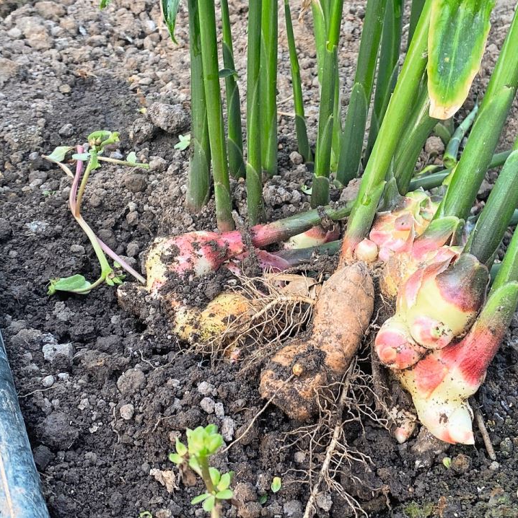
Camera-to-pink ginger bud at x=459, y=371 range? Give it in inches. Answer in a sentence.
Answer:
It's roughly 16.6 in from the lens.
Estimate the distance from the camera to the green sprout at x=76, y=210. Give it in inches. Answer in a sentence.
Answer:
I'd estimate 20.3 in.
How far back from the lens is point x=135, y=50? Give it in inches. Tell me briefly.
Answer:
Around 26.1 in.
More than 30 in between the camera and point x=185, y=251?
Answer:
No.
Can you tell how far point x=117, y=83 is from the camera? Give it in inches. Tell me briefly.
Answer:
Roughly 24.7 in from the viewpoint.
how far is point x=135, y=50 from the pink ginger bud at x=459, y=371 in real life
Give it in inches. Tell me briefly.
Answer:
Around 13.9 in, point to point.
